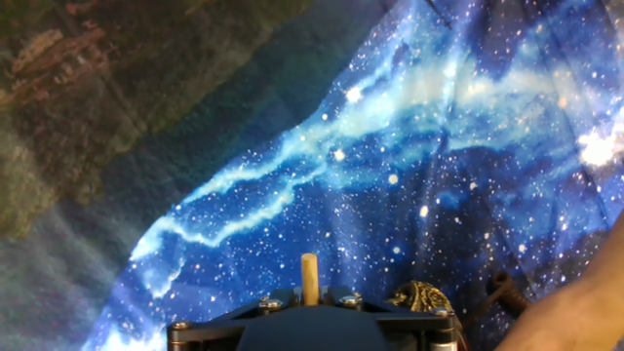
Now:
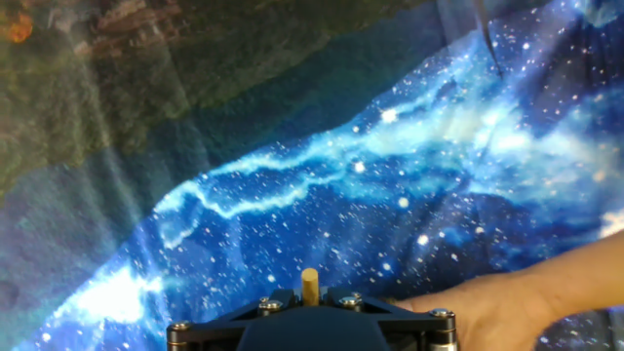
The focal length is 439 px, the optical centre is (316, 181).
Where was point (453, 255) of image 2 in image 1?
[456, 219]
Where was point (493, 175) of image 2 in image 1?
[468, 127]
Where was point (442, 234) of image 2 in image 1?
[438, 200]
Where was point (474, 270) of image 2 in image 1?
[480, 228]
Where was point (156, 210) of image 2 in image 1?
[133, 258]
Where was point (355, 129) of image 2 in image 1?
[324, 116]
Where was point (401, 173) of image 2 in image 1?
[382, 149]
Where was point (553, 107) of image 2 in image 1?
[502, 47]
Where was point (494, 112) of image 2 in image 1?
[453, 63]
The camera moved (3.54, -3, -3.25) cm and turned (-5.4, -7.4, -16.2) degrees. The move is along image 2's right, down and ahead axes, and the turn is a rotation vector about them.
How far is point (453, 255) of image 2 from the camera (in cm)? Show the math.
Same point in image 1: (456, 219)
Lens distortion: small
With the camera's turn undone = (456, 219) rotated by (5.4, 7.4, 16.2) degrees = (508, 226)
Disparity in x = 508 − 453 = 55 px
Pixels from centre = 508 − 316 = 192 px
Depth = (focal length × move right − pixels from centre × move ahead) / disparity = (439 × 3.54 − 192 × (-3.25)) / 55 = (1554.06 − (-624)) / 55 = 2178.06 / 55 = 39.6 cm
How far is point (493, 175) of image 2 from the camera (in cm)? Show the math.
Same point in image 1: (468, 127)
Lens distortion: small
With the camera's turn undone = (468, 127) rotated by (5.4, 7.4, 16.2) degrees = (552, 137)
Disparity in x = 552 − 493 = 59 px
Pixels from centre = 552 − 316 = 236 px
Depth = (focal length × move right − pixels from centre × move ahead) / disparity = (439 × 3.54 − 236 × (-3.25)) / 59 = (1554.06 − (-767)) / 59 = 2321.06 / 59 = 39.3 cm
